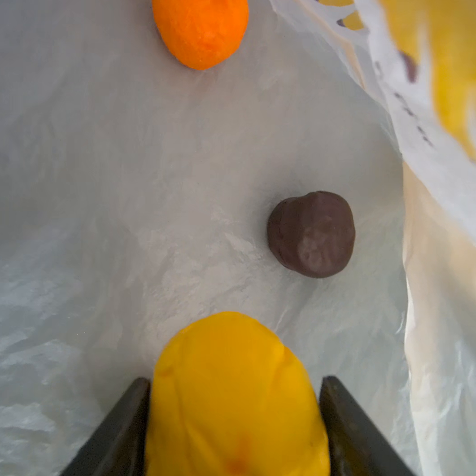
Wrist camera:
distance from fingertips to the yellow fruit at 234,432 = 1.0 inches
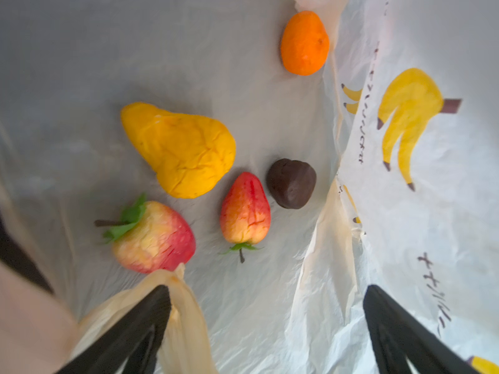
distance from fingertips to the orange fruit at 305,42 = 9.0 inches
